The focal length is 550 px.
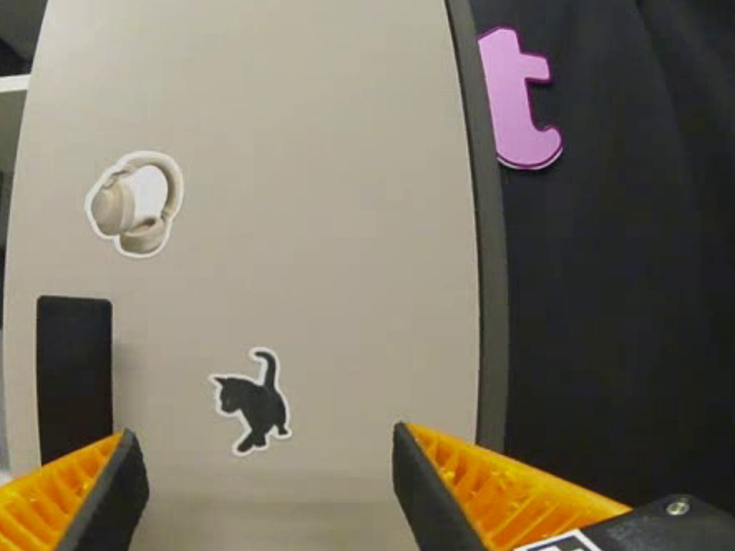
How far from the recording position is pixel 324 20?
304mm

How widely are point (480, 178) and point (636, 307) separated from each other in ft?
2.298

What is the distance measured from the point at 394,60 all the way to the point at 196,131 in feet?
0.443

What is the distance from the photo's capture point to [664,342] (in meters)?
0.856

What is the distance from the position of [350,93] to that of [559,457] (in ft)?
2.615

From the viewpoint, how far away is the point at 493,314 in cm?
31.1

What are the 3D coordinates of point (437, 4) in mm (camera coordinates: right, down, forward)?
(57, -207, 322)

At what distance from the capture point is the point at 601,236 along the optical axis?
0.882 m

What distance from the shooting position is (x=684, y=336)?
2.812ft

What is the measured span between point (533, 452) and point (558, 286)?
31.8 centimetres

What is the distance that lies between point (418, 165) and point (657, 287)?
763mm

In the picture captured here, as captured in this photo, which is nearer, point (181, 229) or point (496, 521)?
point (496, 521)

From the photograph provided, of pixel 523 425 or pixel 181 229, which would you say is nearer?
pixel 181 229

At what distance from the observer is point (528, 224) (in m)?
0.883

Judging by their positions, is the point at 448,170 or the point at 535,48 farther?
the point at 535,48

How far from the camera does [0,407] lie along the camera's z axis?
1.807ft

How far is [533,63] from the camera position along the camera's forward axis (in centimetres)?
90.5

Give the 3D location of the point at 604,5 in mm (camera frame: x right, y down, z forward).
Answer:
(565, -627, 956)

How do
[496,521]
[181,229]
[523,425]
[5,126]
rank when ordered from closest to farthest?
[496,521] → [181,229] → [5,126] → [523,425]

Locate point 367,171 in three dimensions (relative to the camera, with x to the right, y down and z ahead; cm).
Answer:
(0.1, -6.7, 30.0)

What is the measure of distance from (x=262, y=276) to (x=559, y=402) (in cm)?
72.7

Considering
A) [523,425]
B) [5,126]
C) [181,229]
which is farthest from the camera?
[523,425]

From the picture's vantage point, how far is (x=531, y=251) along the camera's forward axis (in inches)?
34.57
